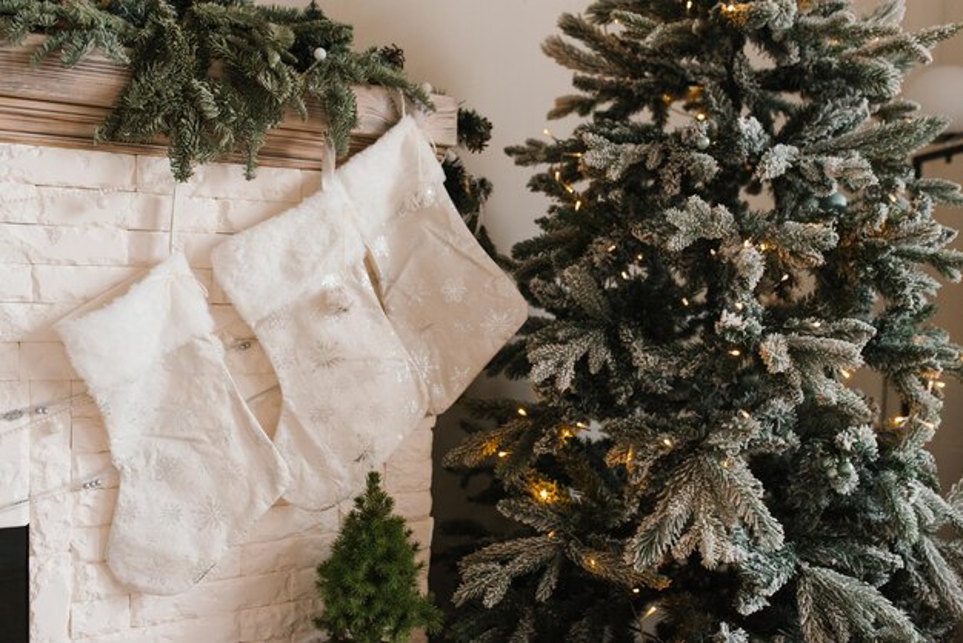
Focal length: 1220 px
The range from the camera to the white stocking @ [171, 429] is 1.8 m.
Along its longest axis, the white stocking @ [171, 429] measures 0.4 m.
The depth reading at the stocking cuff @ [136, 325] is 1.7 m.
